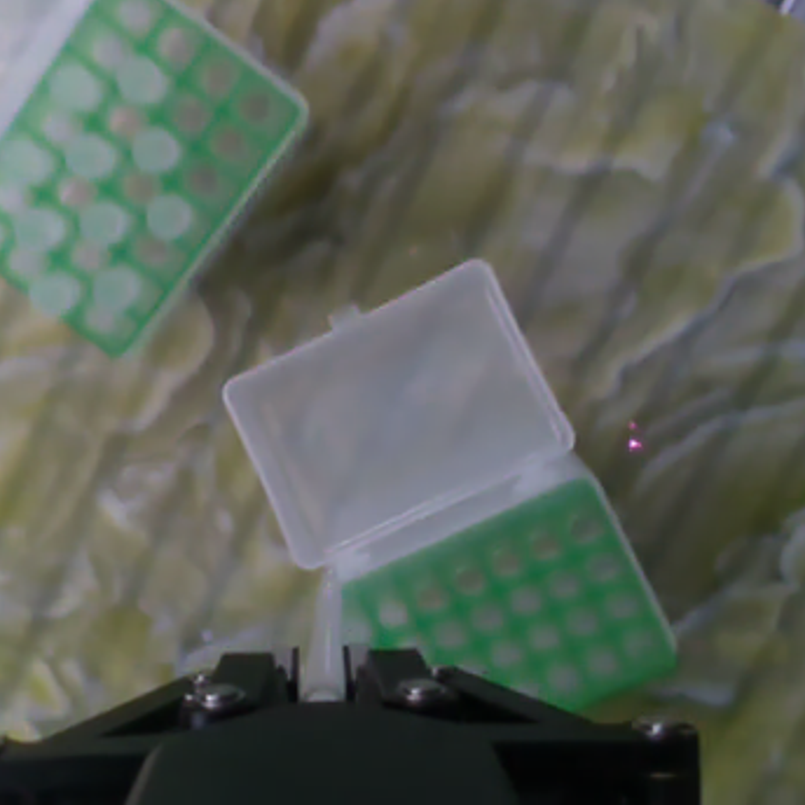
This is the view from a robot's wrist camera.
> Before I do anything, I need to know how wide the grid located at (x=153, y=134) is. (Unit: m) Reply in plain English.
Close to 0.085 m.
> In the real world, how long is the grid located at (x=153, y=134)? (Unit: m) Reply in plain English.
Probably 0.122 m.
